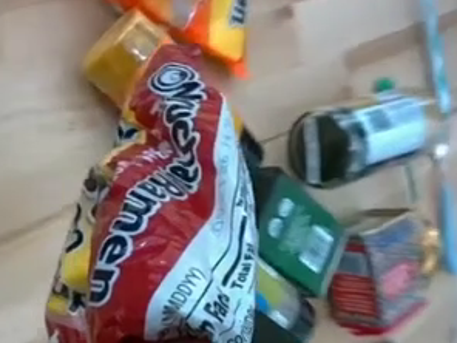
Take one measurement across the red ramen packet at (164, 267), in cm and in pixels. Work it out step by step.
Physical size ≈ 3.0 cm
Endpoints: (86, 259), (253, 277)
Size in pixels = √((253 − 86)² + (277 − 259)²) = 168 px
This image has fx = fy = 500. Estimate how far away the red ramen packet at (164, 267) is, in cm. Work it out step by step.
Depth = focal length × physical size ÷ size in pixels = 500 × 3.0 ÷ 168 = 8.9 cm
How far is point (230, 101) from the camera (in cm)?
34.2
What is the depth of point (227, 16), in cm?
31.1
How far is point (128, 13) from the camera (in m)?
0.261
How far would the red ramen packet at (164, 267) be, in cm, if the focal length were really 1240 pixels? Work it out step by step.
Depth = focal length × physical size ÷ size in pixels = 1240 × 3.0 ÷ 168 = 22.1 cm
